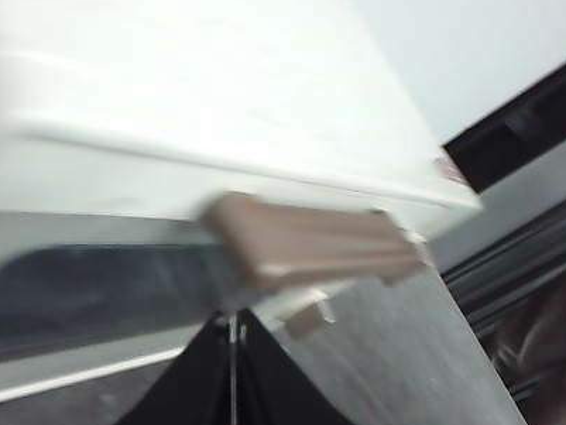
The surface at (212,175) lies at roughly 15.6 cm from the camera.
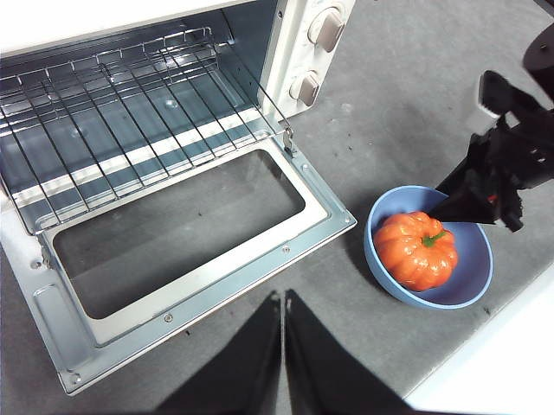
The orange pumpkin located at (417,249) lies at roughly 39.7 cm from the camera.
